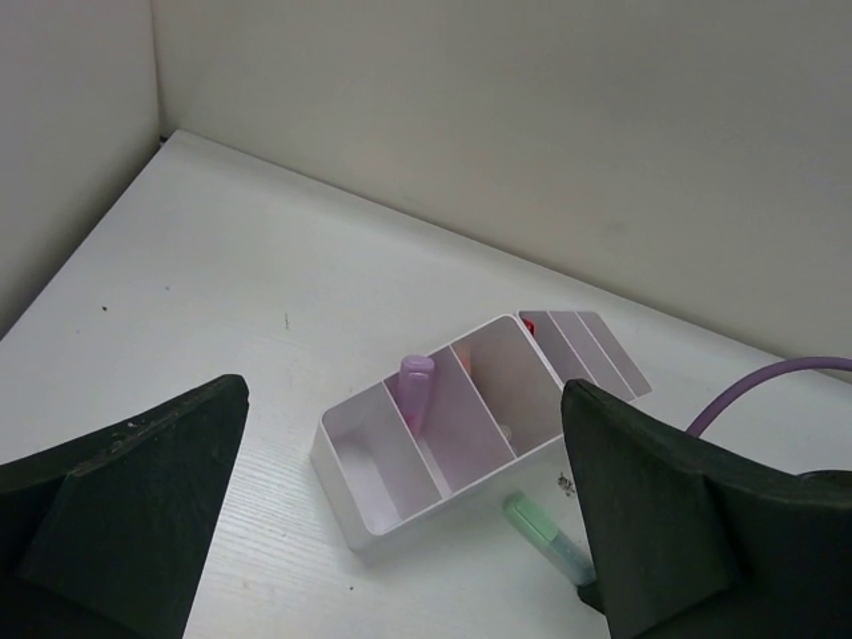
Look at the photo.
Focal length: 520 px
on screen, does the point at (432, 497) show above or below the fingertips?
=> below
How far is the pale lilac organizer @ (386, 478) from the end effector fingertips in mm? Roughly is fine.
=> 280
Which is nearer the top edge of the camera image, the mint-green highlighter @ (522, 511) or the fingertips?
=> the fingertips
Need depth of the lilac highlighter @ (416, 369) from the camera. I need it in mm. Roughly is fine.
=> 364
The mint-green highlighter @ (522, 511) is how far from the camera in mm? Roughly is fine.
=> 443
